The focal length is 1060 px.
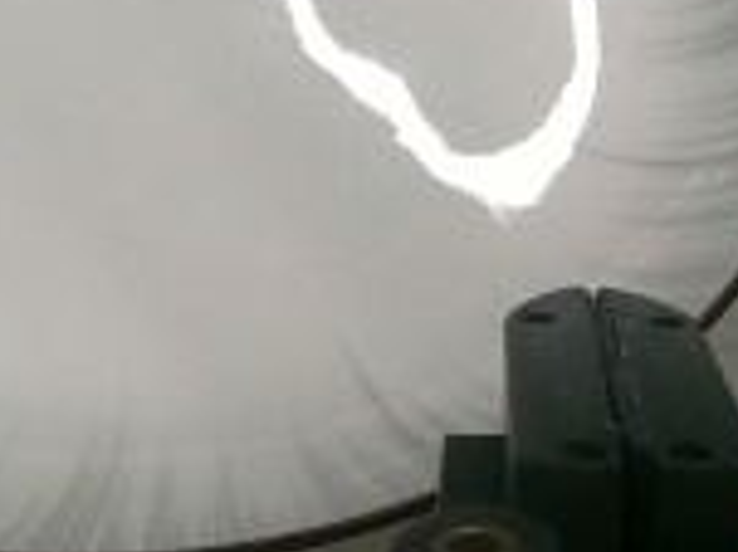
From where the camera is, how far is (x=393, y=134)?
17.2 centimetres

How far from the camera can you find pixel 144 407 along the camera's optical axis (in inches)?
5.78

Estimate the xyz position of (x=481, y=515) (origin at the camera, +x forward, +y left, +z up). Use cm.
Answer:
(7.6, -0.8, -1.8)

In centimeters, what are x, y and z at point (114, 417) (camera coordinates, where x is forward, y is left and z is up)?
(14.5, 3.3, -1.9)

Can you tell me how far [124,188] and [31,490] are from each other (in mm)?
52

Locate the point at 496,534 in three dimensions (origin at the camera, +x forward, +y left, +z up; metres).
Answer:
(0.074, -0.009, -0.018)

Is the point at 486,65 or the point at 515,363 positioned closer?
the point at 515,363

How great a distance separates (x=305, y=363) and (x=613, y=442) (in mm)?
75

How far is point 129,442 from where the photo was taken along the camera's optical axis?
0.142 m

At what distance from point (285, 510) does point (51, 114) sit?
77mm

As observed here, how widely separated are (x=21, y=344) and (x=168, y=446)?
0.027 metres

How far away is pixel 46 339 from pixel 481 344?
0.199 feet

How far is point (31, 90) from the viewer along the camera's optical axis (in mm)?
176

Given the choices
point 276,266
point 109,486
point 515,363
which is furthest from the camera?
point 276,266

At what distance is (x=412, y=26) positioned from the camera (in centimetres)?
18.0

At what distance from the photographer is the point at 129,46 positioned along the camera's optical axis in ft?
0.589

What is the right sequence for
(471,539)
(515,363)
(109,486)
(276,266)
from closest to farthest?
(471,539)
(515,363)
(109,486)
(276,266)

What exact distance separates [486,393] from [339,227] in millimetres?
36

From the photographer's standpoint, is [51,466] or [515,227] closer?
[51,466]

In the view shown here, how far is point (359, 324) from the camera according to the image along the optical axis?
15.5 cm

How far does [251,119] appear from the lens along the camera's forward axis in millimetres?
174

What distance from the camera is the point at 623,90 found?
0.552ft

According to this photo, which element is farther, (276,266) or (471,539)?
(276,266)
